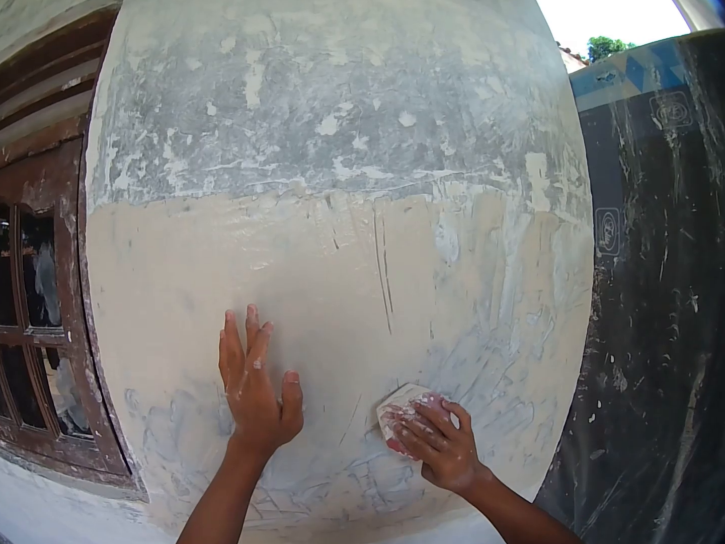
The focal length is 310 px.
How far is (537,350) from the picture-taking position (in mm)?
493

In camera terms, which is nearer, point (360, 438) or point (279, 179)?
point (279, 179)

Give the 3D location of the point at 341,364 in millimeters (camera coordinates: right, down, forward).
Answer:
(-27, 124, 402)

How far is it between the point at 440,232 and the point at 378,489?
43.5cm

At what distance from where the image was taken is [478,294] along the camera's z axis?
447 mm

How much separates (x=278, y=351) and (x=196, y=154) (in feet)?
0.91

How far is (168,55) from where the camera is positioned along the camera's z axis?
0.29 metres

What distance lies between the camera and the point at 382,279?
406 millimetres

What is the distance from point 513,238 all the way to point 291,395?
15.79 inches

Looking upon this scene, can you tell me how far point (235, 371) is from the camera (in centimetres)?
30.8

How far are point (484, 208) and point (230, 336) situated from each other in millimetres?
393

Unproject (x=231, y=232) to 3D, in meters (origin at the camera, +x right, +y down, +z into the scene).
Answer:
(-0.158, -0.049, 0.350)

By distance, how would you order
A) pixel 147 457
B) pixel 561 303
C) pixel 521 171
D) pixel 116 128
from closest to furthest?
pixel 116 128
pixel 147 457
pixel 521 171
pixel 561 303

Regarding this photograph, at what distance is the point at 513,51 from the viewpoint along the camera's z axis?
0.44 metres

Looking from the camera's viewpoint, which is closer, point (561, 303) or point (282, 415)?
point (282, 415)

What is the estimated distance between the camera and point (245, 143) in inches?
13.50

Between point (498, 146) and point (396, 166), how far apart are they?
0.19 m

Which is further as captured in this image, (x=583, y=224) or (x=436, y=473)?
(x=583, y=224)

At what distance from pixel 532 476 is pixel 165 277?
2.876 feet

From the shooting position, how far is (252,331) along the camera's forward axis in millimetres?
308

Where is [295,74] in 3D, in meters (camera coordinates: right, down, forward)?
(-0.081, -0.265, 0.346)

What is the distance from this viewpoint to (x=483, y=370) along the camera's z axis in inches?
18.28

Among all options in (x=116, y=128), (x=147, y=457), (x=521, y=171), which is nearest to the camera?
(x=116, y=128)
